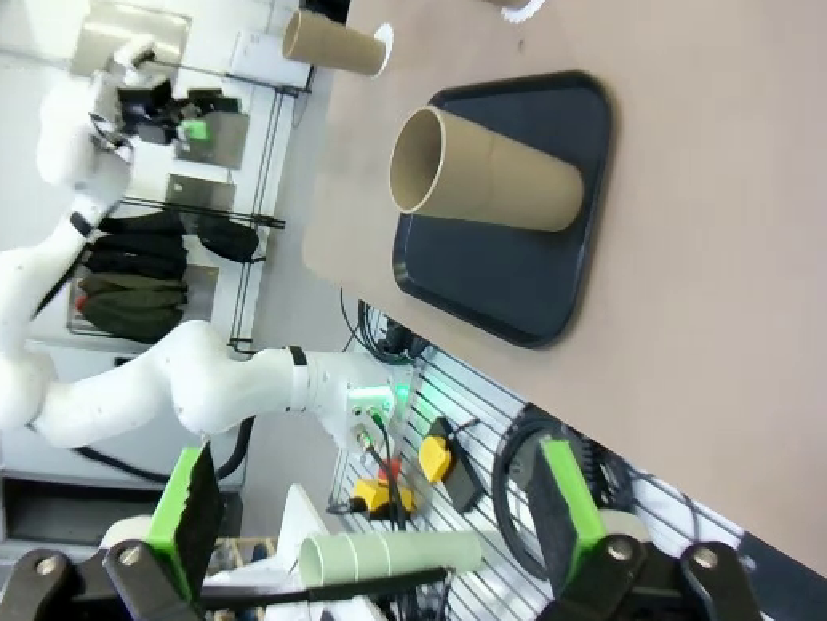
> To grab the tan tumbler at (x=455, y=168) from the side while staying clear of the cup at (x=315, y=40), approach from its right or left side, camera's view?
right
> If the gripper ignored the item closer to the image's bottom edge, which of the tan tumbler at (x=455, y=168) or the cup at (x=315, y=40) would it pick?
the cup
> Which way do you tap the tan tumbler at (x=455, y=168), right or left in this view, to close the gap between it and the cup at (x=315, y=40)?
left
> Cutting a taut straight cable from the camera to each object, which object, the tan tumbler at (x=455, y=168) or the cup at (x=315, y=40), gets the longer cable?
the cup
